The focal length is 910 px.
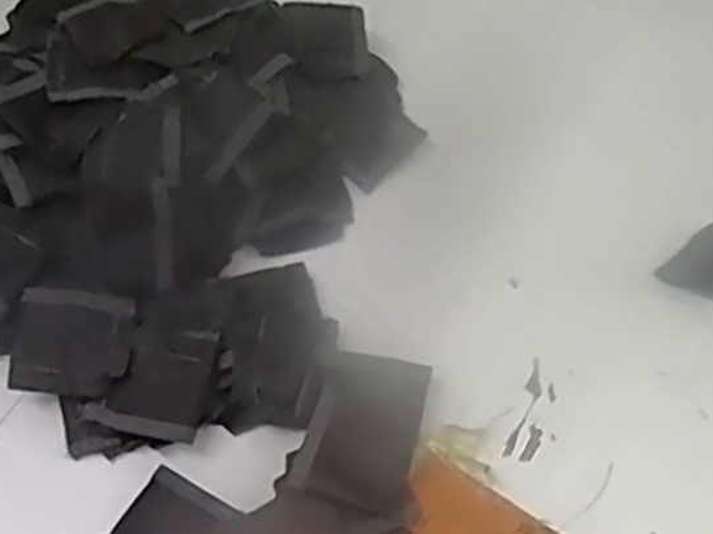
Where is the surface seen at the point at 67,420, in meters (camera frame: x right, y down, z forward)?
(-0.133, 0.071, 0.416)

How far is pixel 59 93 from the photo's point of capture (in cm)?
45.6

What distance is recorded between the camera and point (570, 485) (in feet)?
1.316

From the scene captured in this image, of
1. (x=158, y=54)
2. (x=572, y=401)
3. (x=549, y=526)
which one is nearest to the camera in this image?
(x=549, y=526)

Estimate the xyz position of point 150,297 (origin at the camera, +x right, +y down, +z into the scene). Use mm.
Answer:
(-97, 14, 427)

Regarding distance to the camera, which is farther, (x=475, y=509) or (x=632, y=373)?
(x=632, y=373)

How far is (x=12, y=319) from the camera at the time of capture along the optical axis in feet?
1.381

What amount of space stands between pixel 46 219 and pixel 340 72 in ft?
0.588

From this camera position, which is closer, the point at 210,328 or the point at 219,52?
the point at 210,328

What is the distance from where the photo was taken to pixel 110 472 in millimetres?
406

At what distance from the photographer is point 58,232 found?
0.427 metres

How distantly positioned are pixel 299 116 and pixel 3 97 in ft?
0.487

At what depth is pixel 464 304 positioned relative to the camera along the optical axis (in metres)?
0.454

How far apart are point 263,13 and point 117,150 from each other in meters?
0.123

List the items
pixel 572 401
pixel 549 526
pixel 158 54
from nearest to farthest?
pixel 549 526, pixel 572 401, pixel 158 54

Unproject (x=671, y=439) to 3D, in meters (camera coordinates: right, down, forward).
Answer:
(0.143, 0.079, 0.417)

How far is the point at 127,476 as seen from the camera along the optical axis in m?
0.403

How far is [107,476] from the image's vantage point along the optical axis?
40.5 centimetres

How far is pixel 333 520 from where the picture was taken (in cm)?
37.6

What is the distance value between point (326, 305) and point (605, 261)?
0.484 feet

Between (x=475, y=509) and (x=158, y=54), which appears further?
(x=158, y=54)

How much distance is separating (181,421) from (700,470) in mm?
233

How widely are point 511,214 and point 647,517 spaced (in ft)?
0.555
